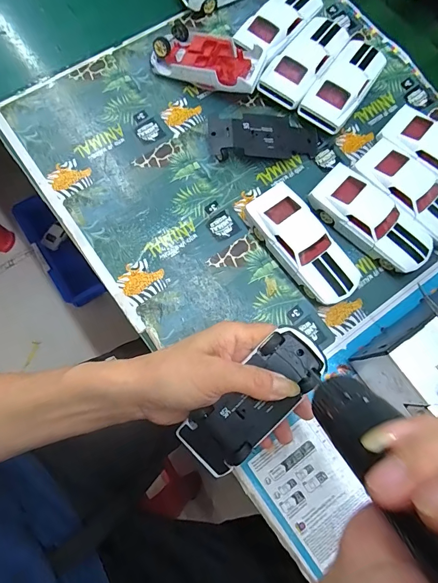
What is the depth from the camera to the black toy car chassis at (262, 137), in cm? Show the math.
Edge pixels: (207, 138), (317, 135)
Real size across the view ~ 11.9 cm
Size in the image = sqrt((317 - 207)**2 + (138 - 135)**2) = 110 px
Focal length ~ 350 px
Depth = focal length * real size / size in the image = 350 * 11.9 / 110 = 37.9 cm
